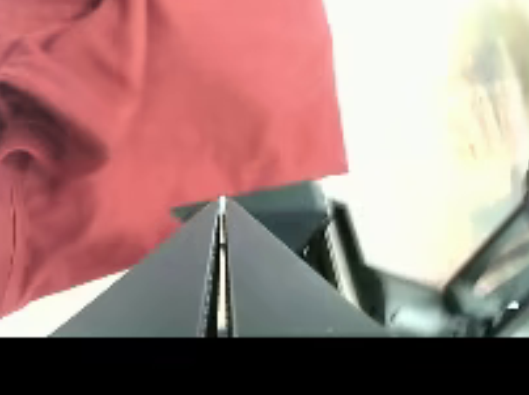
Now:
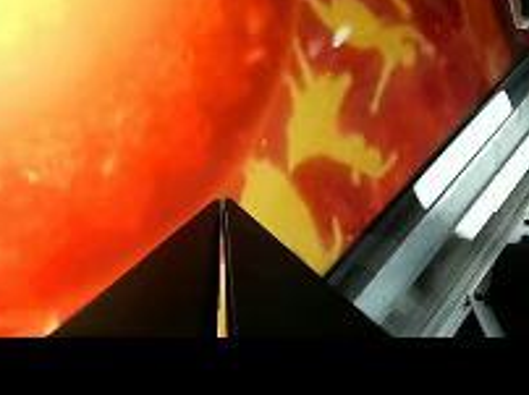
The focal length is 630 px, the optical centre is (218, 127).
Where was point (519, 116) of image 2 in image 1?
out of view
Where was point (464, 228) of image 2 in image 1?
out of view
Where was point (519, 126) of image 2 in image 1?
out of view
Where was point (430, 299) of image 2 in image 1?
out of view
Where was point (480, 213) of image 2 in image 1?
out of view
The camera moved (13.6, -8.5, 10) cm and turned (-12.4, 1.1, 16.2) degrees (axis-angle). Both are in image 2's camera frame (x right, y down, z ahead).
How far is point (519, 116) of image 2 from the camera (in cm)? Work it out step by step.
In image 1: out of view, so can't triangulate
Depth: about 74.7 cm
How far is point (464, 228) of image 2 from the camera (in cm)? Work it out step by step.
In image 1: out of view, so can't triangulate
Depth: about 68.2 cm
